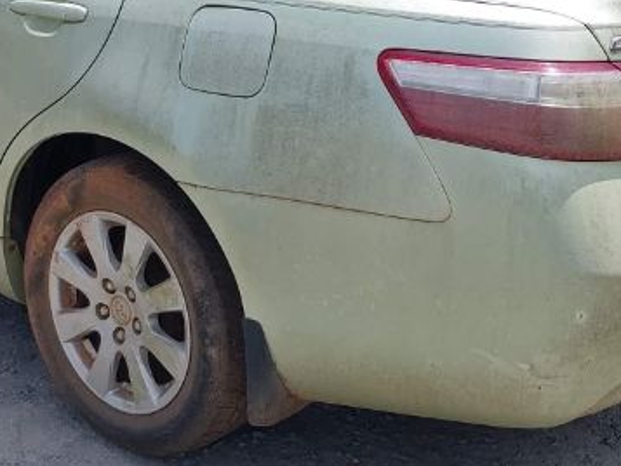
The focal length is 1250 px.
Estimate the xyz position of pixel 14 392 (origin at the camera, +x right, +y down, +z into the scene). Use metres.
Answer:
(-0.82, 0.44, 3.48)

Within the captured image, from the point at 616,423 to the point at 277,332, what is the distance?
1.15 metres

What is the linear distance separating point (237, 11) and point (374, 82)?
391 millimetres

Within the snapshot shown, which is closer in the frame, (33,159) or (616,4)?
(616,4)

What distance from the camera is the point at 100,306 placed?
3.08 metres

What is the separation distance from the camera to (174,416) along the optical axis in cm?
298

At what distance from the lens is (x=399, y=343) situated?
258 centimetres

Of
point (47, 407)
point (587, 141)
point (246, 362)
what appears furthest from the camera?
point (47, 407)

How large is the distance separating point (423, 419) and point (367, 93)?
4.06 ft

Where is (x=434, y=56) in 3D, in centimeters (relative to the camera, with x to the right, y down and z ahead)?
(24, -34, 244)

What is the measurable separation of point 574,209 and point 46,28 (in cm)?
137

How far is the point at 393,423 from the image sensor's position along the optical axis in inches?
133

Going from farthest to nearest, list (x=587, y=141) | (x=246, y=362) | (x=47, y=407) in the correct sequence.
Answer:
(x=47, y=407)
(x=246, y=362)
(x=587, y=141)

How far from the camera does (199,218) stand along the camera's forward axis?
9.31ft

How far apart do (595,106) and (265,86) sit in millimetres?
665

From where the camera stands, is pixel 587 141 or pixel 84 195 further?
pixel 84 195

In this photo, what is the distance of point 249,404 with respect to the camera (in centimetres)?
286

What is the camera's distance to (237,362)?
287cm

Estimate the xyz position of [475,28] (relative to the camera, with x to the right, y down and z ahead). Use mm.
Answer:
(319, -396, 2434)

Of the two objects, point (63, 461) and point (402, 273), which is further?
point (63, 461)

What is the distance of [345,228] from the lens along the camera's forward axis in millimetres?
2541

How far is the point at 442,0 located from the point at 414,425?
131 cm

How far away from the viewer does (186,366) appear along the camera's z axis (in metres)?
2.92
